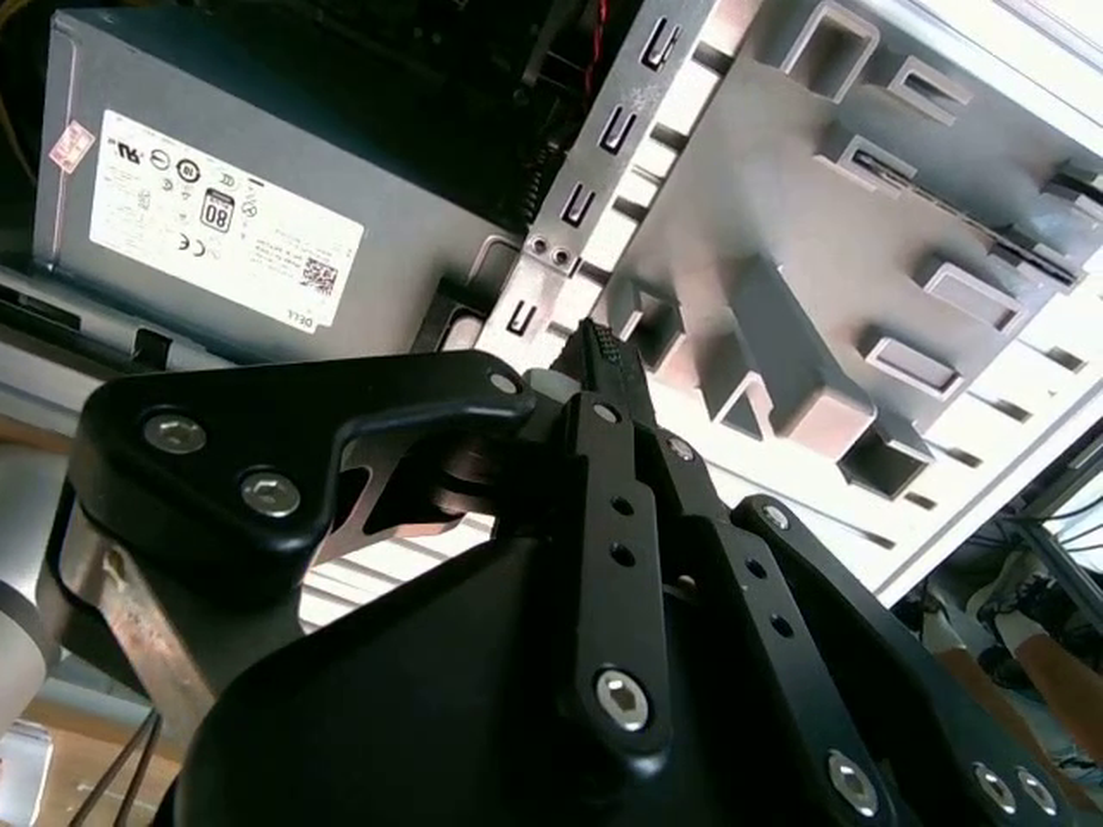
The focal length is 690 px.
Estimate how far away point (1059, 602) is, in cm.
152.4
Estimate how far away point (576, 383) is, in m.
0.137
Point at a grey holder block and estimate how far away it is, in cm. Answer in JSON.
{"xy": [890, 455], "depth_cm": 40.5}
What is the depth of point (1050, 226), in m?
0.345
